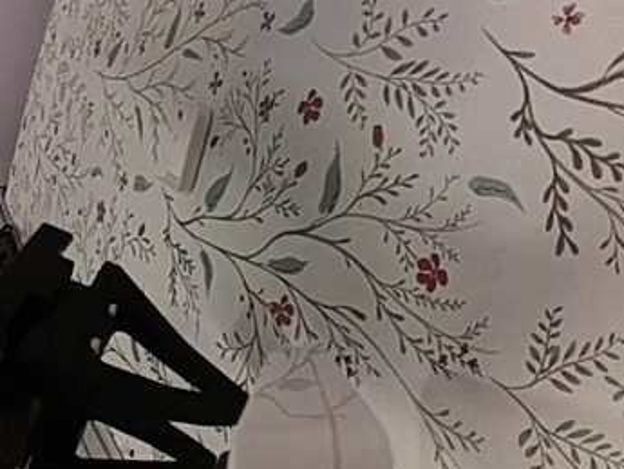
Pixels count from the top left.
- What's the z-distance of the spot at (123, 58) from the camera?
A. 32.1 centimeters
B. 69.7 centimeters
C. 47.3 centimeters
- C
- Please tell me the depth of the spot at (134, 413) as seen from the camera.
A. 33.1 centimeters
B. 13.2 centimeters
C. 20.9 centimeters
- C
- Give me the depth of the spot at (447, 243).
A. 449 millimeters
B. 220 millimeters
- B
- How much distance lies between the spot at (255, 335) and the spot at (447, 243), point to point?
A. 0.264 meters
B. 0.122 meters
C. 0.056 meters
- B
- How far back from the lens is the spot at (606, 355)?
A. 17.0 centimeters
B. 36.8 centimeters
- A
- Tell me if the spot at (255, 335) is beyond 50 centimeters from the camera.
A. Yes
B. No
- B
